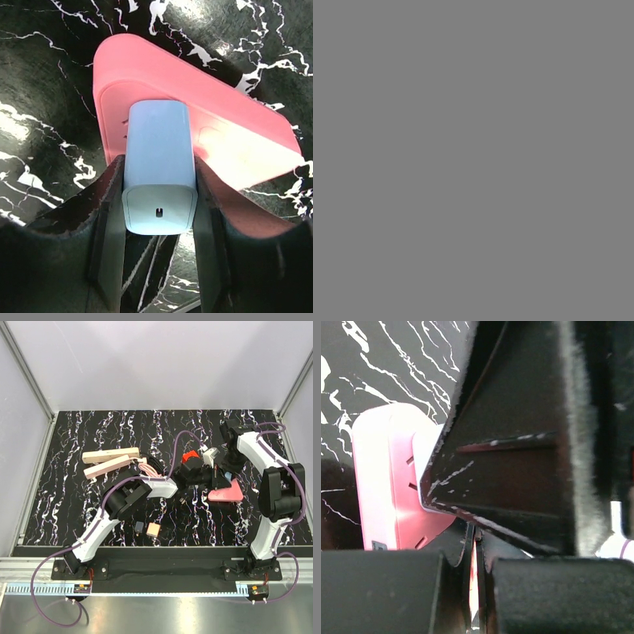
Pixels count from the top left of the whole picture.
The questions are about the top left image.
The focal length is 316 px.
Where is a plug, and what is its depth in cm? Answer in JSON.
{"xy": [158, 168], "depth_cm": 11.7}
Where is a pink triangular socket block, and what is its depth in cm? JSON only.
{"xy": [240, 136], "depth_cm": 15.9}
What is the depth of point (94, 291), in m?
0.08
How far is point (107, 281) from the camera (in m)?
0.09
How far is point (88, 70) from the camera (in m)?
0.19
